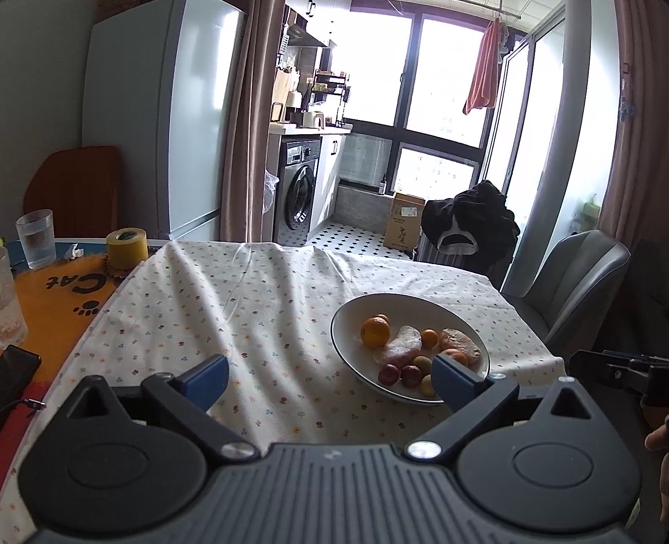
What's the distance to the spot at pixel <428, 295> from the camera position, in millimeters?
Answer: That's 561 mm.
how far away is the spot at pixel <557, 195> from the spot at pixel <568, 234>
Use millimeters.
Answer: I get 197 mm.
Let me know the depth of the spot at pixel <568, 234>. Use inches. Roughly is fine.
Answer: Its depth is about 46 in.
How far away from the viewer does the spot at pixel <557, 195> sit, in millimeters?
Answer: Around 1114 mm.
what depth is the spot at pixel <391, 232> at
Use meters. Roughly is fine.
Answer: 2.66 m or so.
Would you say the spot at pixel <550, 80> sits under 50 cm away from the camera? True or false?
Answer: False.
